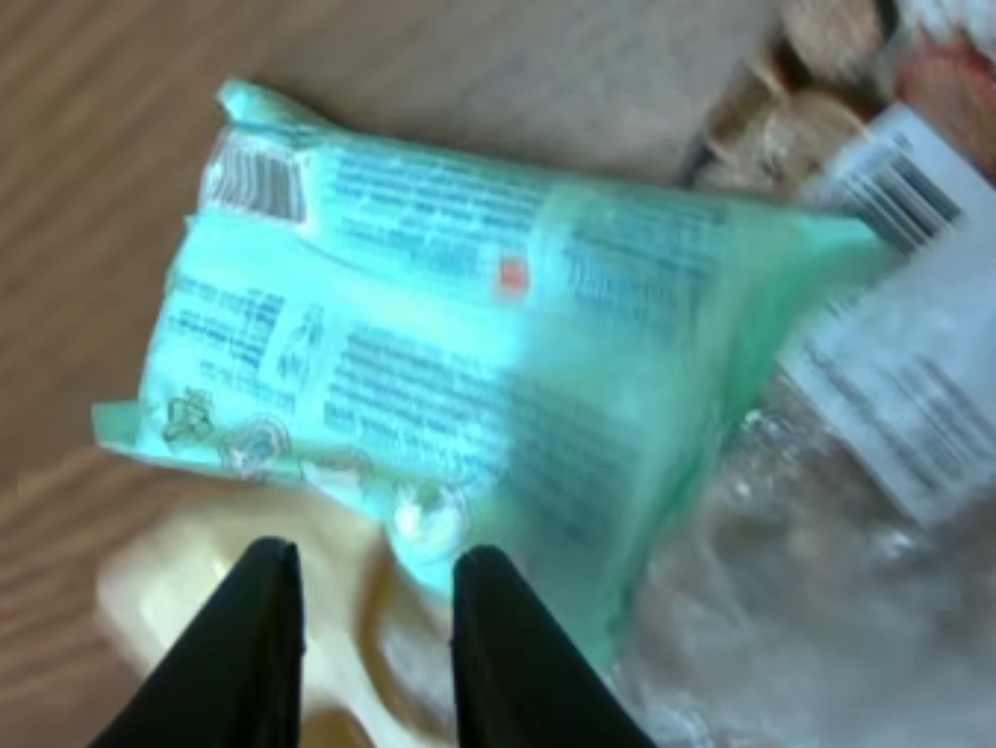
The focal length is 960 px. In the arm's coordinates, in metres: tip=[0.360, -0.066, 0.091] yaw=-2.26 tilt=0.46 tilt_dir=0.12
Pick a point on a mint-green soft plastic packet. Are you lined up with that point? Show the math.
Mint-green soft plastic packet: pixel (455, 351)
Where the gripper would land: (531, 403)
Offset right in the picture ≈ -0.013 m
Offset up in the picture ≈ 0.008 m
Picture right, in the arm's axes = (cos(yaw), sin(yaw)) = (cos(-2.26), sin(-2.26)) = (-0.636, -0.772)
Picture up, in the arm's axes = (-sin(yaw), cos(yaw)) = (0.772, -0.636)
Move = offset right × picture right + offset up × picture up = -0.013 × (-0.636, -0.772) + 0.008 × (0.772, -0.636) = (0.014, 0.005) m
New position = tip + move = (0.360, -0.066) + (0.014, 0.005) = (0.374, -0.061) m
Distance to move = √(0.014² + 0.005²) = 0.015 m
Lined up (within 0.02 m)? 0.015 < 0.02, so yes
